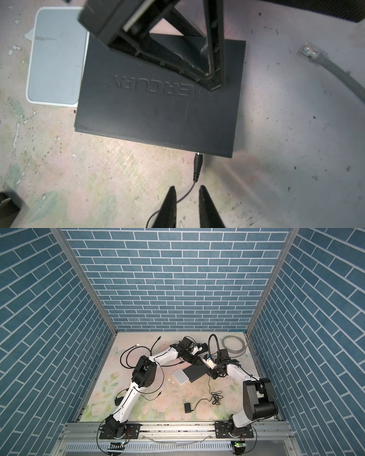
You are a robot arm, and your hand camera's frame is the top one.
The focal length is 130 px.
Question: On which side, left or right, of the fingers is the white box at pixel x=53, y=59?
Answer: left

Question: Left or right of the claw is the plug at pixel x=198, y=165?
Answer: right

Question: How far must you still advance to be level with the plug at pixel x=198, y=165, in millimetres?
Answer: around 39 millimetres

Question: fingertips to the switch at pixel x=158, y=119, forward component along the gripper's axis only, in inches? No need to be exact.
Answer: around 2 inches

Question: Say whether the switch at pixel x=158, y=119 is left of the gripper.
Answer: yes

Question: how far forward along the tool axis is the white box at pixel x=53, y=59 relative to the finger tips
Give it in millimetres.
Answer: around 120 millimetres

